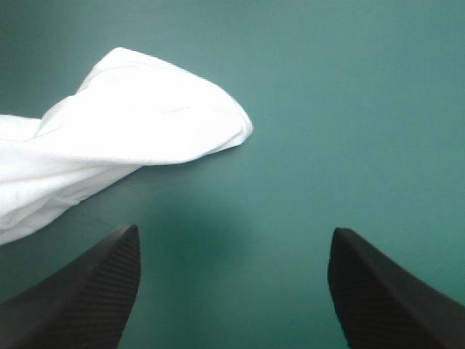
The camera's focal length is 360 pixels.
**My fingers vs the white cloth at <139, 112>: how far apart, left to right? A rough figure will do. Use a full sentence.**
Laterally, the white cloth at <139, 112> lies away from the gripper tips by 6 cm to the left.

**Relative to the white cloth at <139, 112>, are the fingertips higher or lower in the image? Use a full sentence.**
The fingertips are lower in the image.

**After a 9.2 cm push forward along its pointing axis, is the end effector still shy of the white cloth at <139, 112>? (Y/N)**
Y

